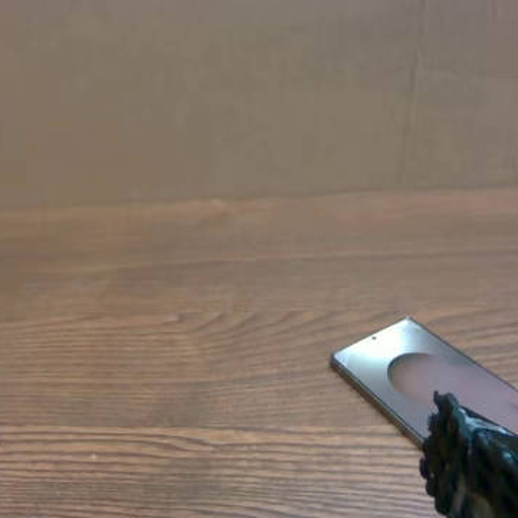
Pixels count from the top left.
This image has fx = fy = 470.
sideways offset the phone near (400, 366) vs gripper
Answer in a sentence. The sideways correction needed to align the end effector with the phone near (400, 366) is 129 millimeters to the right.
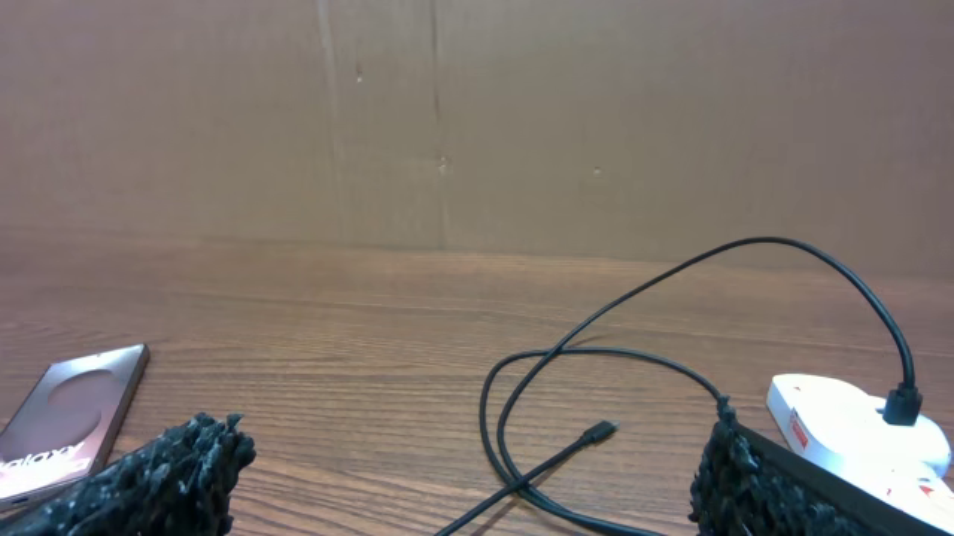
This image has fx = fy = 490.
sideways offset the connector near (902, 407) vs gripper
Answer in a sentence. The sideways correction needed to align the end effector with the connector near (902, 407) is 235 millimeters to the right.
